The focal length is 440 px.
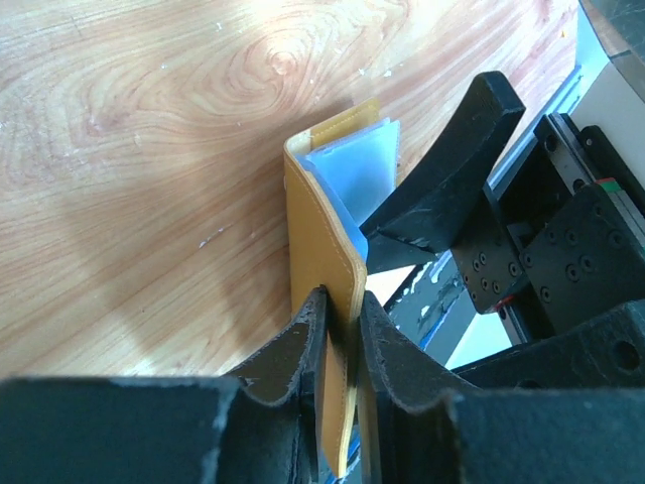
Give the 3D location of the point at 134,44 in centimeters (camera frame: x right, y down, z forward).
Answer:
(-5.9, -6.2, 14.0)

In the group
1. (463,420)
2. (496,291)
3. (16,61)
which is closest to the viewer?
(463,420)

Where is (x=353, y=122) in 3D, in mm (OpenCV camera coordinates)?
(15, -58, 211)

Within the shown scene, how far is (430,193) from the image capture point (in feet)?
0.55

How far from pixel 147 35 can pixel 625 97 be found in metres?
0.15

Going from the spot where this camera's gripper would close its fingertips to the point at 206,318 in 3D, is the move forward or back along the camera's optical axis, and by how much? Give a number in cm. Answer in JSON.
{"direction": "forward", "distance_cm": 3.1}

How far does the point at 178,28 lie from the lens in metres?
0.15

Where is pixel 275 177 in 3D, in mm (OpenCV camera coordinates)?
(-21, -29, 197)

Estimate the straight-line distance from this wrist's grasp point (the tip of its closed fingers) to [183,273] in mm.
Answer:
63

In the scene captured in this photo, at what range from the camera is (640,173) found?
0.13 m

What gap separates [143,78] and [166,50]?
0.51 inches

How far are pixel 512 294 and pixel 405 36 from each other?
165 millimetres

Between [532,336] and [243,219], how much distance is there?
0.14 m

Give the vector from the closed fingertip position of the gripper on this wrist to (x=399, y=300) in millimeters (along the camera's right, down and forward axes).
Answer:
(48, 23, 160)

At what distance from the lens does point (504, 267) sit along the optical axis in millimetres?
178

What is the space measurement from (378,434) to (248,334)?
0.15 meters

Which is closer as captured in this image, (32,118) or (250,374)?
(250,374)

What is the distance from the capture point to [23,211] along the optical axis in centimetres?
12.6

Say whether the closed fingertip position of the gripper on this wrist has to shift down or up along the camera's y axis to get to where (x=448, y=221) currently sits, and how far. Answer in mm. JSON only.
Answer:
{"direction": "up", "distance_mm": 28}

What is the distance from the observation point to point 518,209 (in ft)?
0.58

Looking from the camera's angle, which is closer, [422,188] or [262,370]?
[262,370]

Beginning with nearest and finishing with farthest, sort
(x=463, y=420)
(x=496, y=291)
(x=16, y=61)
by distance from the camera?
(x=463, y=420) < (x=16, y=61) < (x=496, y=291)

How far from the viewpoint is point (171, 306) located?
16.7 cm

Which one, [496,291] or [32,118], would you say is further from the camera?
[496,291]

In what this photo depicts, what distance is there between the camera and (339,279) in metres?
0.13

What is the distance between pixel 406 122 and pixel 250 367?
0.739ft

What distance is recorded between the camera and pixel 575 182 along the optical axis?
14.2cm
